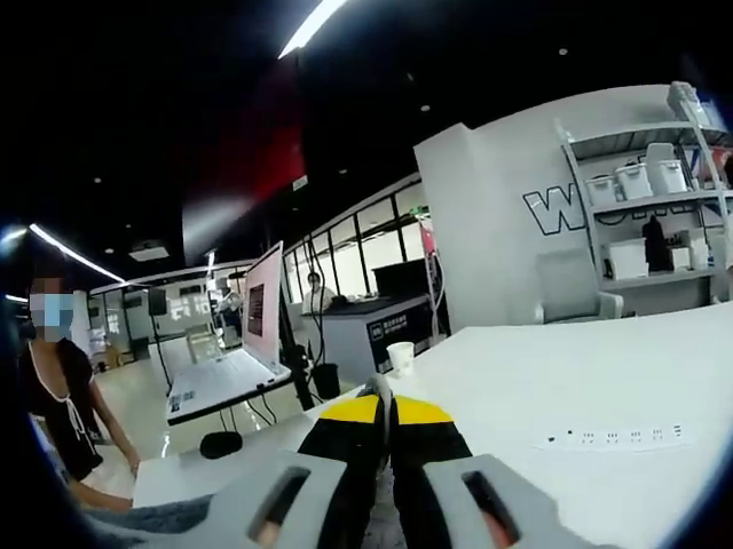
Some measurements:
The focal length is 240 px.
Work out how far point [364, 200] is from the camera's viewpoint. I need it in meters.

4.29

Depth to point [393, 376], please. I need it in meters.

0.63

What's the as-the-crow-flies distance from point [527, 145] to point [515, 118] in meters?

0.37

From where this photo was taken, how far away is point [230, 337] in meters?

3.96

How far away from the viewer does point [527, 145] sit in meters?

1.86

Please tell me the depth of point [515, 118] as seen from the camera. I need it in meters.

1.84

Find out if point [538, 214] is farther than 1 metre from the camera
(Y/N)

Y

